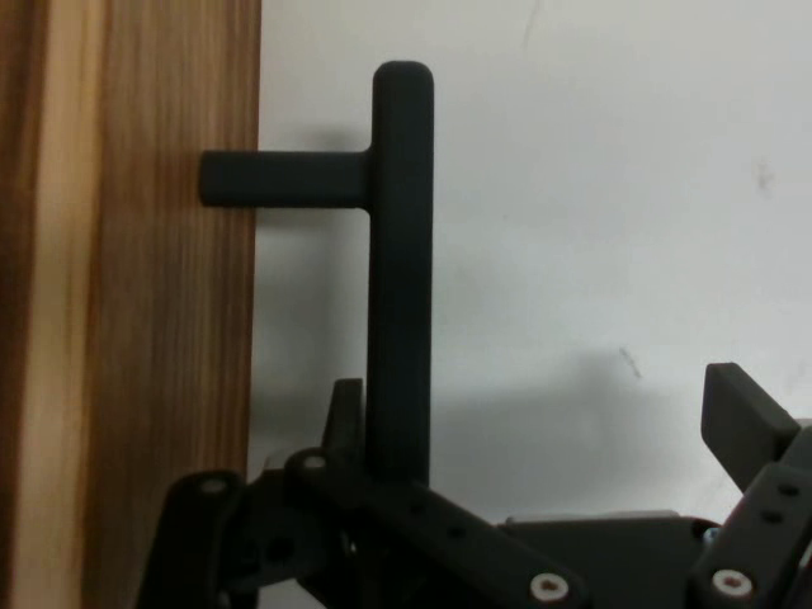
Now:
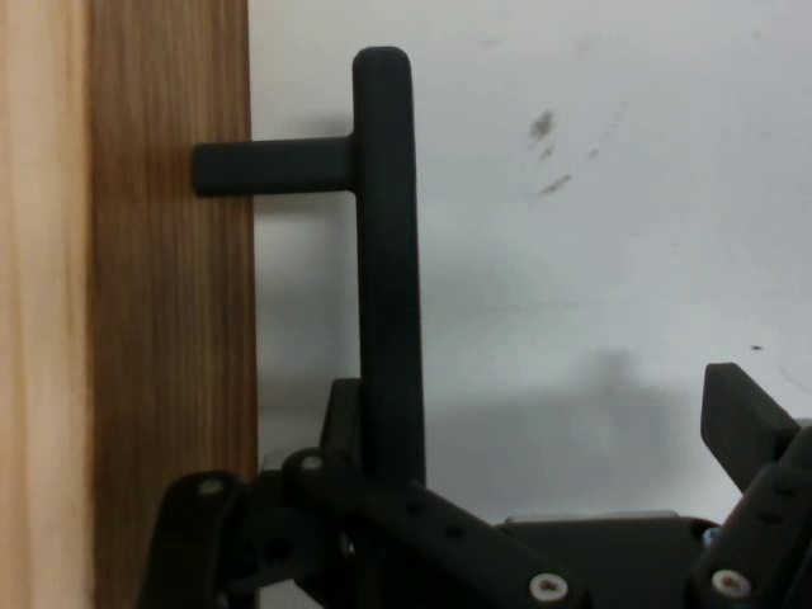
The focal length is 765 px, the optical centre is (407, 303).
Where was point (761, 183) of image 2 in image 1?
out of view
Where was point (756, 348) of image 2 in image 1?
out of view
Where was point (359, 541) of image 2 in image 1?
on the gripper
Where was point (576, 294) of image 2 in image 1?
out of view
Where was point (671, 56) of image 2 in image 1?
out of view
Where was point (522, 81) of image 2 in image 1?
out of view
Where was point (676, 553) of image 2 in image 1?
on the gripper
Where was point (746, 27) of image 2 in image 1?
out of view
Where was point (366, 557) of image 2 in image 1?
on the gripper
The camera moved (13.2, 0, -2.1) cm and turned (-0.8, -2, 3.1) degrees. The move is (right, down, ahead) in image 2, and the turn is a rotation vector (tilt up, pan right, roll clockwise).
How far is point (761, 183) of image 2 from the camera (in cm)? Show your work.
Match in image 1: out of view, so can't triangulate
Depth by eye: about 23.9 cm
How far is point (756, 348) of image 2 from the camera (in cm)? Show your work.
Match in image 1: out of view, so can't triangulate
Depth by eye: about 23.5 cm
